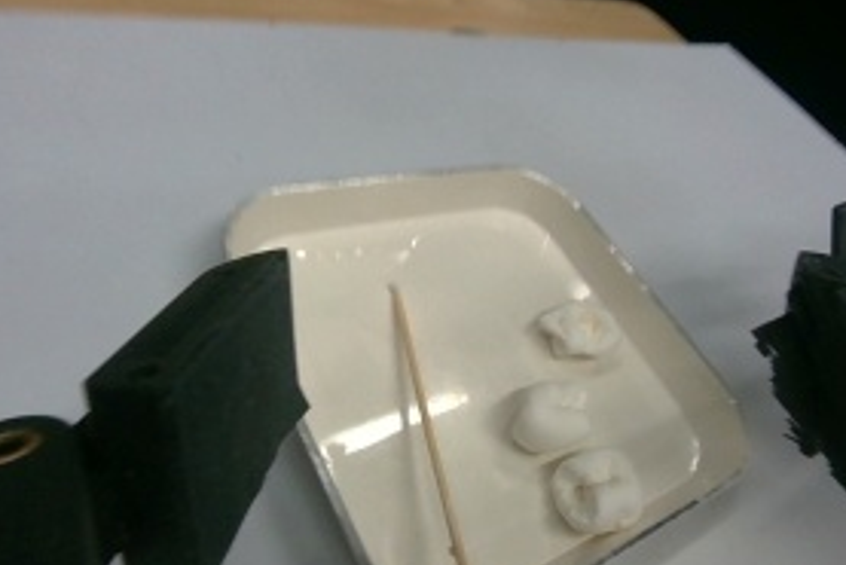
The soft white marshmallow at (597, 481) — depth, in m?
0.200 m, roughly.
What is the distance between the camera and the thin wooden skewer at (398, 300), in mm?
Depth: 234 mm.
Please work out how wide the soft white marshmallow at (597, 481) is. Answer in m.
My estimate is 0.026 m.
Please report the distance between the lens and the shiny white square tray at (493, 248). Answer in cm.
Maybe 27.2 cm.
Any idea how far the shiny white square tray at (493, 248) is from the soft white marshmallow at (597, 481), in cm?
About 10.6 cm, straight-line.
